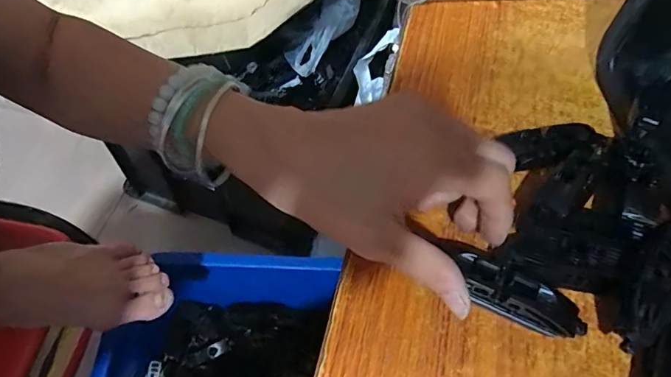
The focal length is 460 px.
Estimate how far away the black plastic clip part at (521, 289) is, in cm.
22.1
